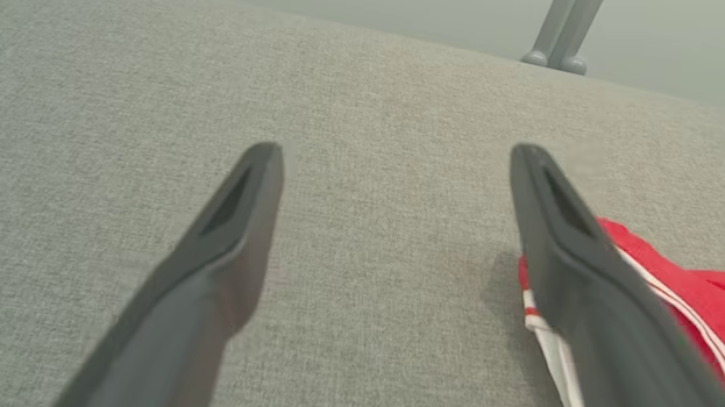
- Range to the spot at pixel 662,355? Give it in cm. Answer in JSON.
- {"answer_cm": 6.7}
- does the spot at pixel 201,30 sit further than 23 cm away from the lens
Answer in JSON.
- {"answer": true}
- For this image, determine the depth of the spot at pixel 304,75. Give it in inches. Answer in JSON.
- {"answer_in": 14.8}
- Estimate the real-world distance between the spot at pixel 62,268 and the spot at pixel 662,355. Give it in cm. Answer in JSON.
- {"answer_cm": 23.2}
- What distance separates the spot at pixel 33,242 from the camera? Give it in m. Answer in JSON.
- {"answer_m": 0.243}
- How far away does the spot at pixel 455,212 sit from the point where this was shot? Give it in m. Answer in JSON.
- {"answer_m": 0.304}
